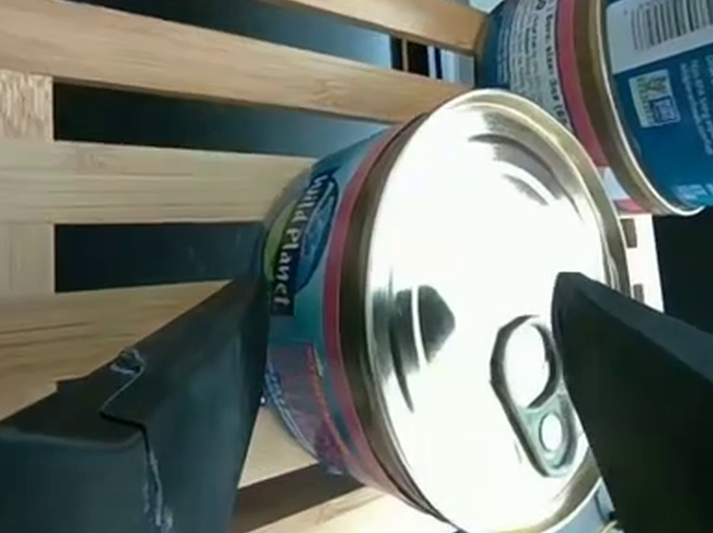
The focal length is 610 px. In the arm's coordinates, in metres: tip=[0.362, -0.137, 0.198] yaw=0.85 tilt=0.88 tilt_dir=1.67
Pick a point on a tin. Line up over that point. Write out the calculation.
Tin: at (425, 308)
Where the gripper would land: (426, 303)
Offset right in the image ≈ -0.001 m
Offset up in the image ≈ -0.001 m
Image right, in the arm's axes = (cos(yaw), sin(yaw)) = (cos(0.85), sin(0.85)) = (0.660, 0.751)
Image up, in the arm's axes = (-sin(yaw), cos(yaw)) = (-0.751, 0.660)
Move = offset right × image right + offset up × image up = -0.001 × (0.660, 0.751) + (-0.001) × (-0.751, 0.660) = (0.000, -0.001) m
Target = tip + move = (0.362, -0.137) + (0.000, -0.001) = (0.362, -0.138) m
Distance to move = √(0.000² + (-0.001)²) = 0.001 m
Lined up before moving (within 0.02 m)? 0.001 < 0.02, so yes
